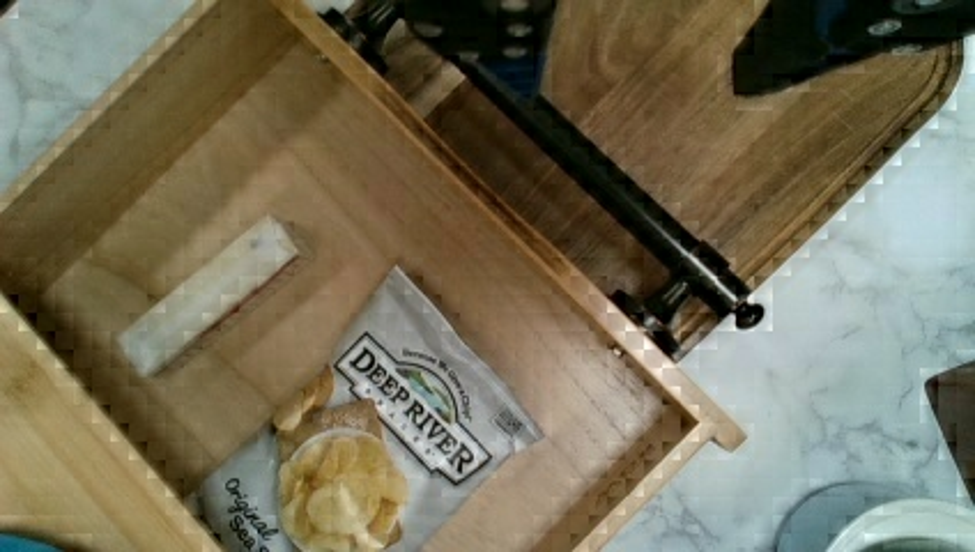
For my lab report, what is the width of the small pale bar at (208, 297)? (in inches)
About 1.3 in
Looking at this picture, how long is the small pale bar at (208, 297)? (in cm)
About 12.1 cm
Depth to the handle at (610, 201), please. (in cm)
About 38.0 cm
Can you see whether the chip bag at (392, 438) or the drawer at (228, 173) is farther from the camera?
The drawer
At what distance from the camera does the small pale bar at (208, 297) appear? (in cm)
About 41.9 cm
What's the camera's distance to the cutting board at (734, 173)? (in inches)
About 17.5 in
